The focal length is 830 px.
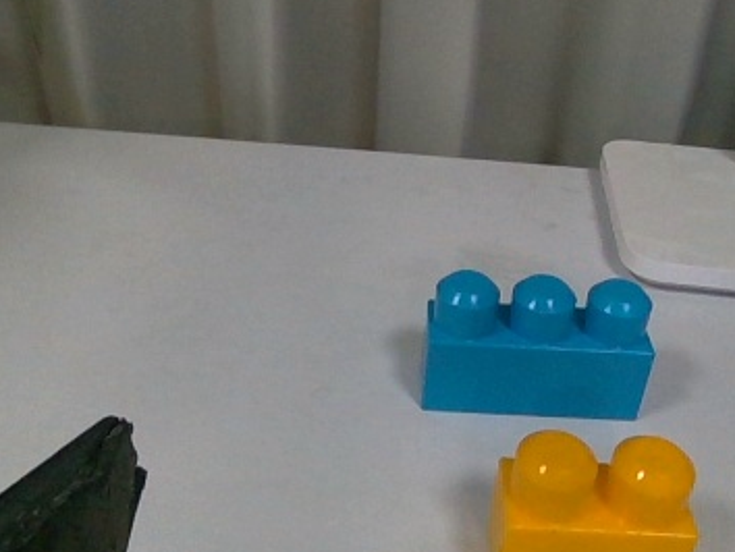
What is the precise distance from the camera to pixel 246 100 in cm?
66.4

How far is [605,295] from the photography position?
35.6 centimetres

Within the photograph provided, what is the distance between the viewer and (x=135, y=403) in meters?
0.377

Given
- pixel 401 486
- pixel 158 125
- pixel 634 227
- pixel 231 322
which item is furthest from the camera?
pixel 158 125

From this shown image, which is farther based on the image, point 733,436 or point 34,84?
point 34,84

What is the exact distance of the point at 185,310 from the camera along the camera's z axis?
0.440 metres

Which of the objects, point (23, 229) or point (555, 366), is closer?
point (555, 366)

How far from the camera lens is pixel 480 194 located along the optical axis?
1.873 feet

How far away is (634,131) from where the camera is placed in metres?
0.646

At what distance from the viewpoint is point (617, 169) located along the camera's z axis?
22.19 inches

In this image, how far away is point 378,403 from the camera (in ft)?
1.251

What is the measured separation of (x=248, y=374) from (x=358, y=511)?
0.099 m

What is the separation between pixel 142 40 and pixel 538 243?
36.1 centimetres

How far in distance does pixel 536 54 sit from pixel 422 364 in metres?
0.343

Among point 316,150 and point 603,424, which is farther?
point 316,150

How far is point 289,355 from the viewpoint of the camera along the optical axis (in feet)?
1.345

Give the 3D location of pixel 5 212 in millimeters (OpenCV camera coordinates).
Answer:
(-224, -39, 520)

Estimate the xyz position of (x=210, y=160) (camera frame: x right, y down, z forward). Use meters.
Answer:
(-0.111, -0.082, 0.597)

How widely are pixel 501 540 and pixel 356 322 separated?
17.5 cm

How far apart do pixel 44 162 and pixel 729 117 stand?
1.698 ft

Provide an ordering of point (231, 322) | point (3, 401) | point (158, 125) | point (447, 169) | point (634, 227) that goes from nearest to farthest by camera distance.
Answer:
1. point (3, 401)
2. point (231, 322)
3. point (634, 227)
4. point (447, 169)
5. point (158, 125)

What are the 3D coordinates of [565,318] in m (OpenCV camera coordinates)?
(0.085, 0.018, 0.353)

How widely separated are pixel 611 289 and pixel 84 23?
1.563 ft
